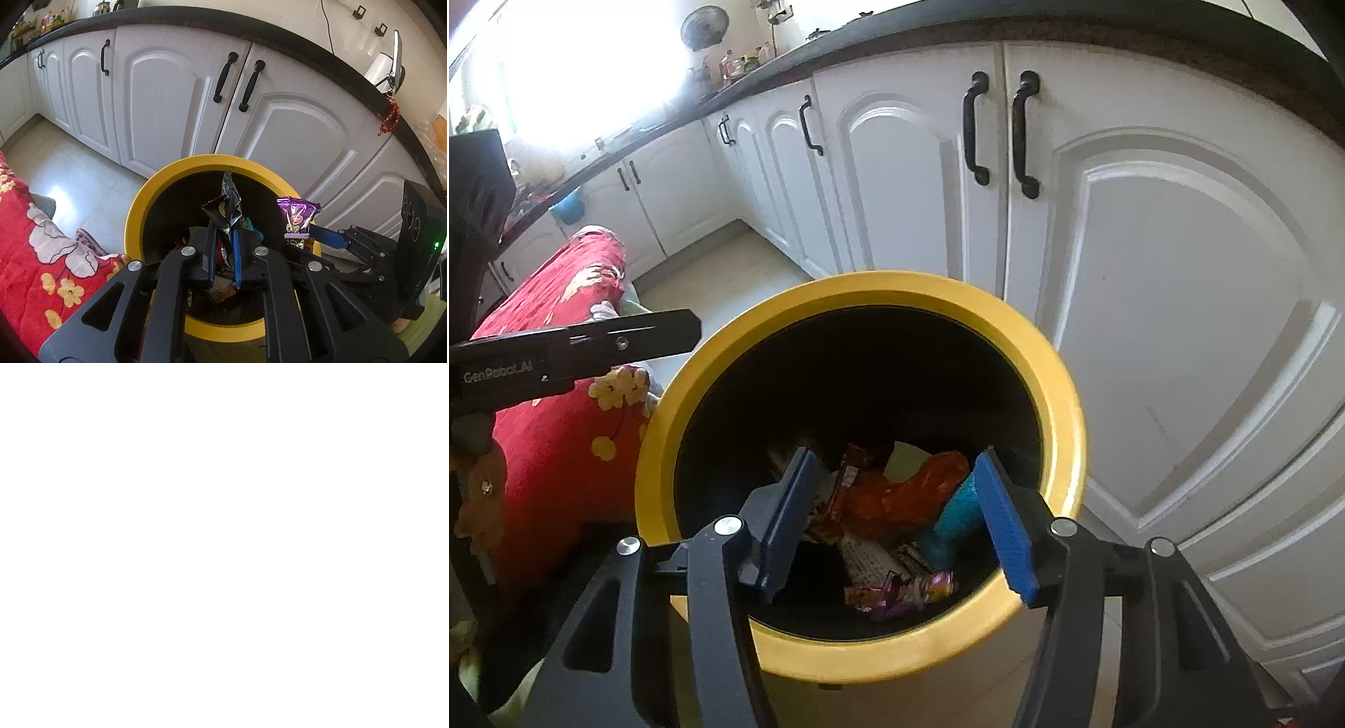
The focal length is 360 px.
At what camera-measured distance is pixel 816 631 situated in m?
0.144

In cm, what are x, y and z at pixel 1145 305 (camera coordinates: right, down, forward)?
(22.3, -5.3, 25.9)

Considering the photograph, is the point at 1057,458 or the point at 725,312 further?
the point at 725,312

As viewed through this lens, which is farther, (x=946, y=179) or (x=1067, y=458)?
(x=946, y=179)

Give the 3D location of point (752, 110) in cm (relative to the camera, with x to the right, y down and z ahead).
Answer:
(-38.9, -68.5, 72.1)

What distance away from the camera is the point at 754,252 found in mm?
1406

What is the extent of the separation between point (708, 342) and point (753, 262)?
1.266 m

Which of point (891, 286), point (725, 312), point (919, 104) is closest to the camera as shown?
point (891, 286)

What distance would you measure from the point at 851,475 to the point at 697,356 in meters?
0.193

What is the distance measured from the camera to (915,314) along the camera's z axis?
10.50 inches

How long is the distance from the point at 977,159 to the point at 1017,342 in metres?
0.234

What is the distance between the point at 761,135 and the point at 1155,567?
41.50 inches

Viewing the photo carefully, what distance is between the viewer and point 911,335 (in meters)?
0.283

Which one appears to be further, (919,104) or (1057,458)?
(919,104)

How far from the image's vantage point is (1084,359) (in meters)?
0.359

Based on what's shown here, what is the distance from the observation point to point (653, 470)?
178 mm

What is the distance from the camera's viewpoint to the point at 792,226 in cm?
95.6

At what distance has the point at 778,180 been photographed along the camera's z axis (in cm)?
84.0

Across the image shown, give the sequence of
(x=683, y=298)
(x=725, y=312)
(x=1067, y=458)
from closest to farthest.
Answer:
(x=1067, y=458), (x=725, y=312), (x=683, y=298)

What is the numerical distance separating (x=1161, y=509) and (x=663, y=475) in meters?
0.530

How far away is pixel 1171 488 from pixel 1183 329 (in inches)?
8.42

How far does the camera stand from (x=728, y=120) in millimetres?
928

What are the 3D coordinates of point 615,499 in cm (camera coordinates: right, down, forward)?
(-18.2, 8.7, 16.3)
